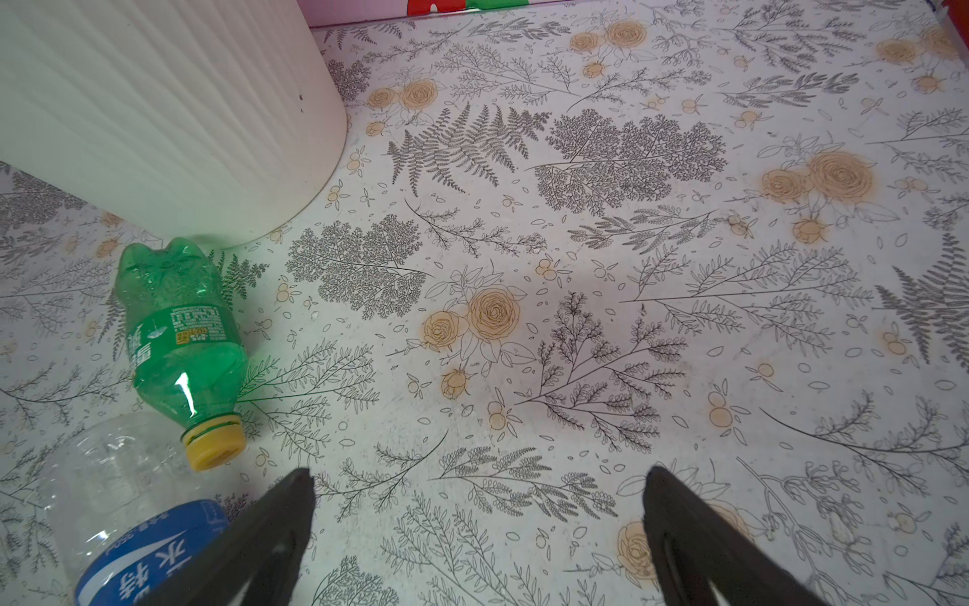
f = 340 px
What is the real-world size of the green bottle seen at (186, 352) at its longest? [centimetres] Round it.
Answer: 15
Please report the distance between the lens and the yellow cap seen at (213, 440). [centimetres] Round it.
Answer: 21
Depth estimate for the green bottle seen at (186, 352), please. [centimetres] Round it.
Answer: 22
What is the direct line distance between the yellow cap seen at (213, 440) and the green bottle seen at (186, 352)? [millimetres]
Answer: 55
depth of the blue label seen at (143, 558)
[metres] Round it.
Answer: 0.17
